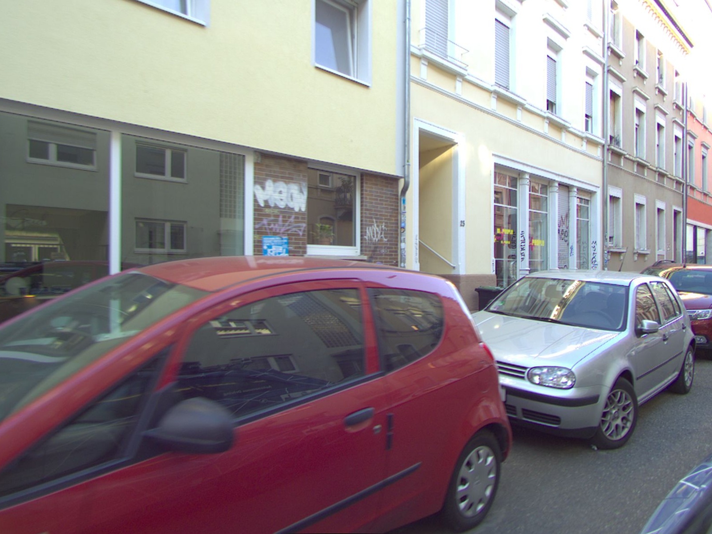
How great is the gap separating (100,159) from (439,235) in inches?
265

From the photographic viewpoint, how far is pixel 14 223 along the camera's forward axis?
28.0ft

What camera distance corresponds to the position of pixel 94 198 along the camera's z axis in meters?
9.50

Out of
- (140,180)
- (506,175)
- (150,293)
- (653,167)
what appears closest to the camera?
(150,293)

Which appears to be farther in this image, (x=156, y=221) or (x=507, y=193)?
(x=507, y=193)

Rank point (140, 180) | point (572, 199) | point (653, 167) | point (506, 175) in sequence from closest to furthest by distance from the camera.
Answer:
point (140, 180) < point (506, 175) < point (572, 199) < point (653, 167)

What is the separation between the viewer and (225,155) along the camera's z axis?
6.62 m

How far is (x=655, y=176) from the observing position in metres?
17.6

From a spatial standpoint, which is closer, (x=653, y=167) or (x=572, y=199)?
(x=572, y=199)

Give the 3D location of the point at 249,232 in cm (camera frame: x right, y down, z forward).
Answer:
(-145, -45, 592)

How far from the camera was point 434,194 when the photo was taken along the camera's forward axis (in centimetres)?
968

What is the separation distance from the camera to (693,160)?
72.1ft

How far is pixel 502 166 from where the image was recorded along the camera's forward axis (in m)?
10.6

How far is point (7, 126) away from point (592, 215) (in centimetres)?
1492

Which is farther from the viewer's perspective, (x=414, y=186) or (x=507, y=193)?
(x=507, y=193)

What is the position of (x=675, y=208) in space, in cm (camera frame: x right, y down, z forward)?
(1374, -242, 1958)

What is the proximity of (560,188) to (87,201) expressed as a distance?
12.1m

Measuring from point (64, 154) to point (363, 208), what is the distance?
5145 millimetres

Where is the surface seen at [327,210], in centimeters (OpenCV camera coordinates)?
(-61, -114, 927)

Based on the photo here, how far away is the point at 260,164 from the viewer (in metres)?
5.97

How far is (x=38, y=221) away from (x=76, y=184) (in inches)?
41.9

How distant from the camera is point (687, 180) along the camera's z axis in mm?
20708

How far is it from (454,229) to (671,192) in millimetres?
15226
